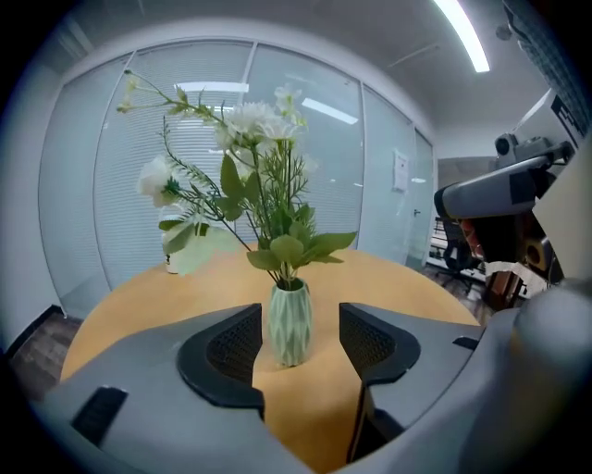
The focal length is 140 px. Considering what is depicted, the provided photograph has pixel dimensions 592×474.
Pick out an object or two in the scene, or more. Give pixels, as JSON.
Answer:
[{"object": "ceiling strip light", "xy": [460, 33]}]

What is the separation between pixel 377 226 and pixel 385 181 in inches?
18.76

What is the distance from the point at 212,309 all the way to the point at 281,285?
211 millimetres

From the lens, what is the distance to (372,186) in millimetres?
1202

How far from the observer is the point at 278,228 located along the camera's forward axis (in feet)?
0.43

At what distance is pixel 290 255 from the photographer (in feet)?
0.38

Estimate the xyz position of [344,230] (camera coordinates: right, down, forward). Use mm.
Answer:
(392, -44, 1166)

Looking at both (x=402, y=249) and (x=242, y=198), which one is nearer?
(x=242, y=198)

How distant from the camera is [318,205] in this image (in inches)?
40.00

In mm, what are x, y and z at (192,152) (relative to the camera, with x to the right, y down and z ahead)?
(-618, -489, 625)

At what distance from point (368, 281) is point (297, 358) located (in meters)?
0.32

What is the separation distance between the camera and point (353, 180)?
109.9cm

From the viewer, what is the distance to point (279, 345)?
133 mm

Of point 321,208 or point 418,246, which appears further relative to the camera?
point 418,246

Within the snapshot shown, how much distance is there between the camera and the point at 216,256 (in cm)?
52.8

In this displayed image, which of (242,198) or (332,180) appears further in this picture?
(332,180)

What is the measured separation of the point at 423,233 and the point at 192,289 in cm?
287.2

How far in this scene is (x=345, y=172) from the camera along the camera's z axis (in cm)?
105.3
